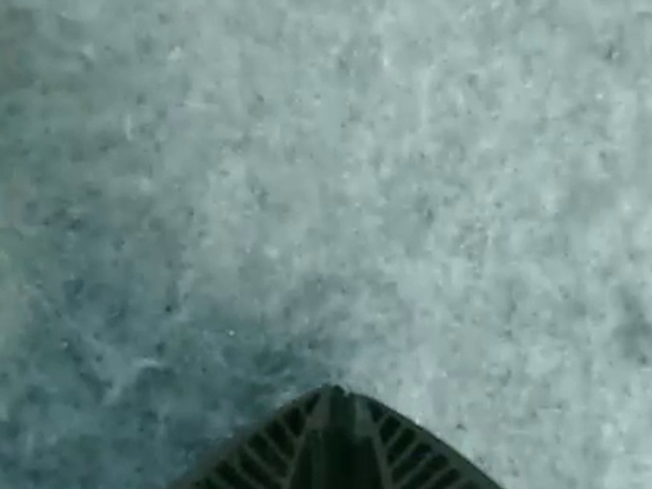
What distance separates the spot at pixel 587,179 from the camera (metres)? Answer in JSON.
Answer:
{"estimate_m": 0.135}
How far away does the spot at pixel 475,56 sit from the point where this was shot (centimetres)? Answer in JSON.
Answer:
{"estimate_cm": 14.3}
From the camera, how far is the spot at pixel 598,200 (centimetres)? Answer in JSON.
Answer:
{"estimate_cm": 13.4}
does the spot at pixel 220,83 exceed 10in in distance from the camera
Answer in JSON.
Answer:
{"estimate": false}
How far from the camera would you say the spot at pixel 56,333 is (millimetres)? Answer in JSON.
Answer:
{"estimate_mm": 145}
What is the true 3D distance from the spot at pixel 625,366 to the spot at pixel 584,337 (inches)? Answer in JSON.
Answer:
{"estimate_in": 0.4}
